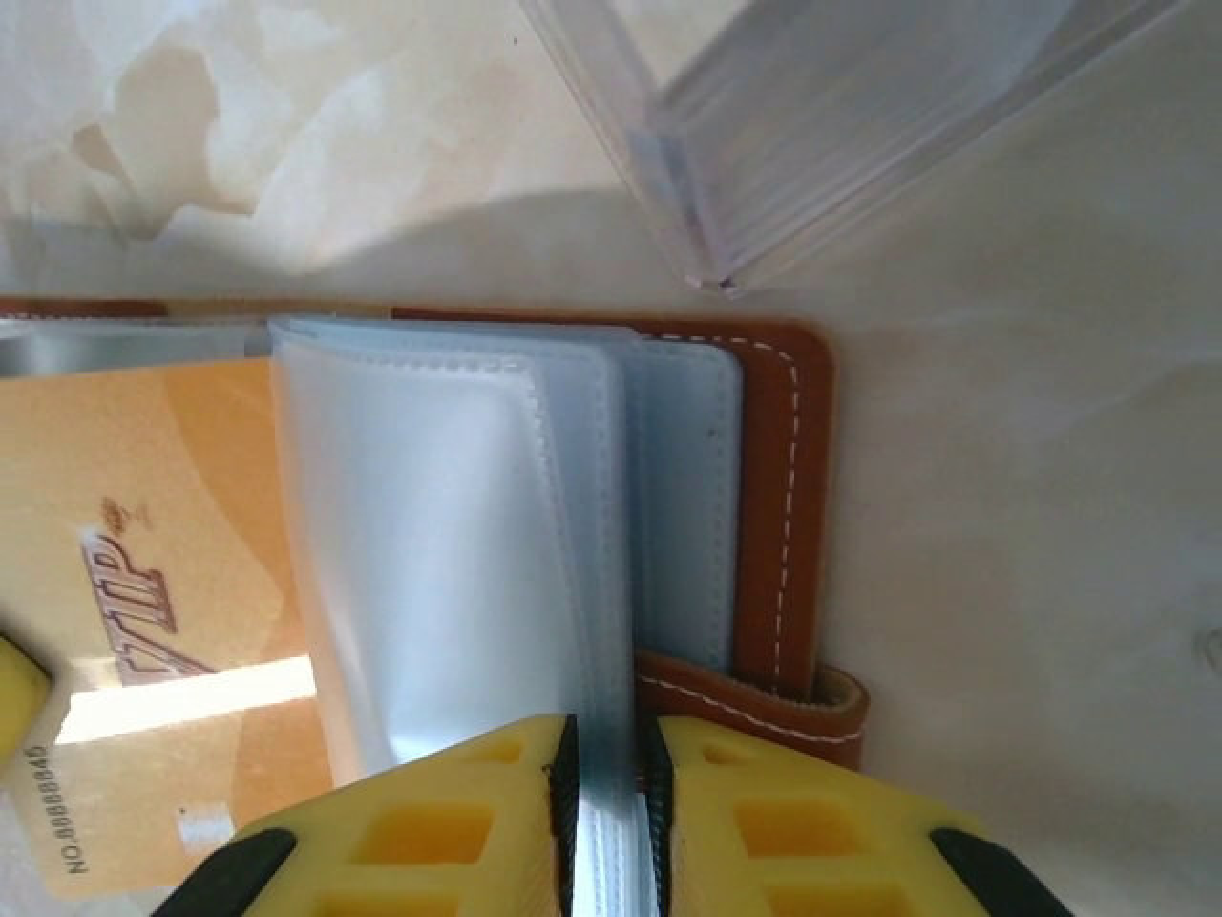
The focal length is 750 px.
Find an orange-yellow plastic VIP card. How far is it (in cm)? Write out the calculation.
Location: (153, 554)
Edges: (38, 640), (297, 603)
Size in the image = sqrt((297 - 38)^2 + (640 - 603)^2) = 262 px
Real size ≈ 4.0 cm
Distance from the camera = focal length * real size / size in the image = 750 * 4.0 / 262 = 11.5 cm
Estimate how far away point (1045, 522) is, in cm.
7.5
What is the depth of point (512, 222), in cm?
9.4
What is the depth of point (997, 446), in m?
0.075
